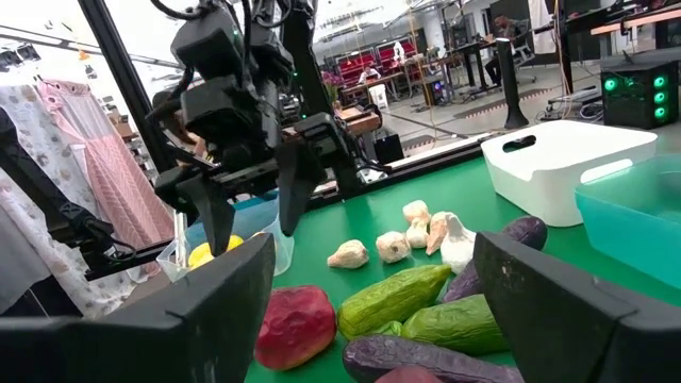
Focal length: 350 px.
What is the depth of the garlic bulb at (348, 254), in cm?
50.9
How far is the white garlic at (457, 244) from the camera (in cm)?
39.1
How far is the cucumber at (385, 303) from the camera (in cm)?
34.7
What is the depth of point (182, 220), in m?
0.795
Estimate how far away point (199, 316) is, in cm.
6.3
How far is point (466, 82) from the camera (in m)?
4.865
